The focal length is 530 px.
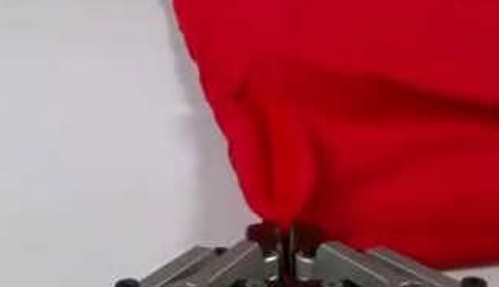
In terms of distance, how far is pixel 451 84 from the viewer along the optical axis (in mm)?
339

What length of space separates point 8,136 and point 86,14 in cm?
17.1

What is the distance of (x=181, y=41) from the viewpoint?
0.400 m

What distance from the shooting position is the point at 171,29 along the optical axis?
16.46 inches

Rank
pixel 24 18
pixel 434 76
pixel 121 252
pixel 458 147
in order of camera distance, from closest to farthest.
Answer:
1. pixel 121 252
2. pixel 458 147
3. pixel 434 76
4. pixel 24 18

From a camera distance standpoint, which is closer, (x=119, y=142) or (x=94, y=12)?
(x=119, y=142)

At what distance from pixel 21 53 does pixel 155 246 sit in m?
0.216

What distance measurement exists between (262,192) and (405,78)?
0.453 feet

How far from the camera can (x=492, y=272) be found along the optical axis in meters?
0.245

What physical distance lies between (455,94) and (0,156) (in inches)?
10.39

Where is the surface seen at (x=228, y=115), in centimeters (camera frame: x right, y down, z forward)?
(-1.1, -1.6, 29.2)

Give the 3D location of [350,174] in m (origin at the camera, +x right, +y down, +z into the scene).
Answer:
(0.049, 0.015, 0.259)

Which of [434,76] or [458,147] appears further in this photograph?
[434,76]

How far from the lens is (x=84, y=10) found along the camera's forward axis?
1.441 ft

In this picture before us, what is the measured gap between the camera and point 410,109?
31.5 centimetres

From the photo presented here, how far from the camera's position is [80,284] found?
22.0 cm

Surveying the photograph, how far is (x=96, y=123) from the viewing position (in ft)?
1.019

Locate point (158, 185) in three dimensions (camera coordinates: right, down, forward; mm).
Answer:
(-46, 21, 269)

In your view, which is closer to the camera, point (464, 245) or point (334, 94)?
point (464, 245)

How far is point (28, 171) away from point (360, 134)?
0.176 m

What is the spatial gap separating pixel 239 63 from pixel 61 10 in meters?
0.187

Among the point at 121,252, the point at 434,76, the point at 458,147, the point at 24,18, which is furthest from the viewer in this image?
the point at 24,18

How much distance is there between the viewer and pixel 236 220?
251mm
